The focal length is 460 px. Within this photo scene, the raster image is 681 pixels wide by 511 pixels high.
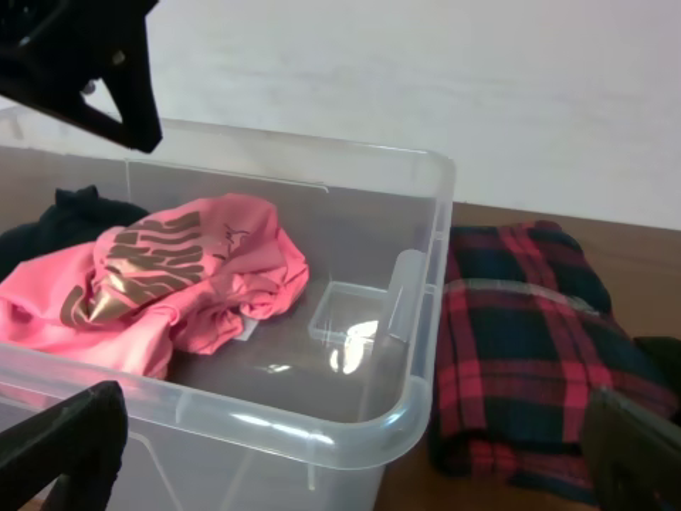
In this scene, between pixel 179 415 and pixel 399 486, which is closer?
pixel 179 415

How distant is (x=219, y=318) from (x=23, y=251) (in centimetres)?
17.1

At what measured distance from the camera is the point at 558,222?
0.568 m

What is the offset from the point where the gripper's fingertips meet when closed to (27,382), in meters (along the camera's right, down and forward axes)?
(-0.114, 0.011, 0.072)

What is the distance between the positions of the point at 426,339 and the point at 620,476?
0.323ft

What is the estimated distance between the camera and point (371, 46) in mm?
537

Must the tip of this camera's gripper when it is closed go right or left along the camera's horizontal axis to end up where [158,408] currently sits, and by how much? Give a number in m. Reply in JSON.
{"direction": "left", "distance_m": 0.068}

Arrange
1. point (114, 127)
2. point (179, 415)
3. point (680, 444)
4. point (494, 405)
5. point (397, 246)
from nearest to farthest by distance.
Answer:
1. point (680, 444)
2. point (179, 415)
3. point (114, 127)
4. point (494, 405)
5. point (397, 246)

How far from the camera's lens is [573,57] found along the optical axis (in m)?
0.500

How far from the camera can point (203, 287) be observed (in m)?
0.311

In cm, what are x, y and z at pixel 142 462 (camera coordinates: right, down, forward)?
(-8.7, 9.1, 20.4)

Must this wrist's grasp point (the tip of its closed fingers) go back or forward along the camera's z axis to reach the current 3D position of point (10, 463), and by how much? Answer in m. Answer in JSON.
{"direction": "back", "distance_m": 0.030}

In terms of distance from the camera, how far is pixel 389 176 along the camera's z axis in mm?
353

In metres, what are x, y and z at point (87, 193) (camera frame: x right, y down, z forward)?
(-0.234, -0.057, 0.430)

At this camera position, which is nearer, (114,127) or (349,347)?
(114,127)

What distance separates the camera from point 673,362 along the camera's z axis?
29.8 cm

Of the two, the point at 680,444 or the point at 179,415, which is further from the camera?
the point at 179,415

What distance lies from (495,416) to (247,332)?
0.189 metres

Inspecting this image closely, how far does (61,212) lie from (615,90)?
1.919 ft

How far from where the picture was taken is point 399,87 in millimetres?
553

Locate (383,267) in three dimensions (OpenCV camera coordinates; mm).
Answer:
(38, 10, 397)

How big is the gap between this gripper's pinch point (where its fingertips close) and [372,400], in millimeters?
215

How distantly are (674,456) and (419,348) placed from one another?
0.366ft

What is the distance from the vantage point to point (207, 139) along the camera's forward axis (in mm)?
381

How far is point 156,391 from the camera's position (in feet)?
0.549

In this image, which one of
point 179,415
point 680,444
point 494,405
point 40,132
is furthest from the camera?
point 40,132

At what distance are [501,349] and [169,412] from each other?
196 mm
